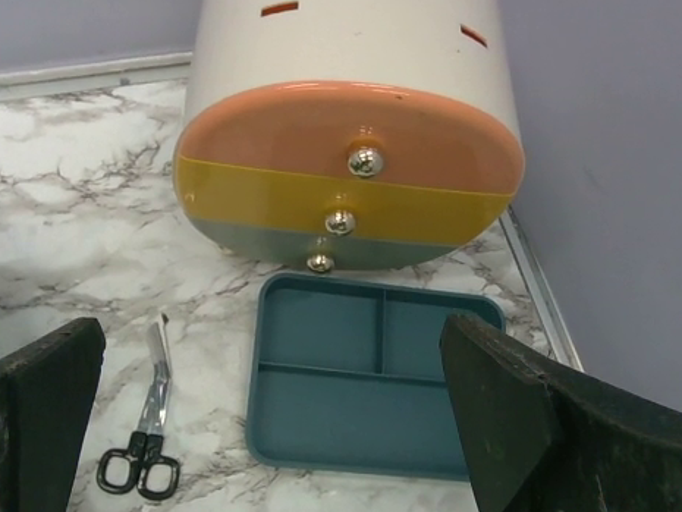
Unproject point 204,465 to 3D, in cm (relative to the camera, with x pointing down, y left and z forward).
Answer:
(16.6, 10.8, 44.9)

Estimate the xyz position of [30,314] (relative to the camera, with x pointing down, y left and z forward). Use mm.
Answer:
(49, 260, 464)

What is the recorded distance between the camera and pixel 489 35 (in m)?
0.357

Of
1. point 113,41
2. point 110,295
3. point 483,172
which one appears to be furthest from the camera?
point 113,41

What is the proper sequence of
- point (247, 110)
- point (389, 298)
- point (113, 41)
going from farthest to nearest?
point (113, 41) > point (389, 298) > point (247, 110)

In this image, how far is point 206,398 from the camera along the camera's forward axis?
468mm

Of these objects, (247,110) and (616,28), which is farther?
(616,28)

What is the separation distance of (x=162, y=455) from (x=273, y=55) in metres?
0.313

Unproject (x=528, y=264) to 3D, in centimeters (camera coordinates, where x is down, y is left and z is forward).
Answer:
(0.9, -18.7, 59.1)

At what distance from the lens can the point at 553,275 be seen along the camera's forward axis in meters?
0.609

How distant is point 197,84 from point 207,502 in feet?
1.020

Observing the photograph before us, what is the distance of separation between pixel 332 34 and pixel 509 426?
25.5 cm

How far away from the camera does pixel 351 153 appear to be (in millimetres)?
338

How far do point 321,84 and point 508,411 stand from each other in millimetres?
226

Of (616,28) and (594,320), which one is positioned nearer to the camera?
(616,28)

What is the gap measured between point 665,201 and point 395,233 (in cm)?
21.6

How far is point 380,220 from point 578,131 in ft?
0.789

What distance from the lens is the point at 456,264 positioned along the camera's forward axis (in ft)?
1.841

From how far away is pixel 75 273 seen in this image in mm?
484

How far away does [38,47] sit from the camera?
0.538 meters

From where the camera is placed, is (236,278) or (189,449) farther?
(236,278)

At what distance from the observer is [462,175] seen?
1.191 ft

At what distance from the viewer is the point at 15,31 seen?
51.2cm
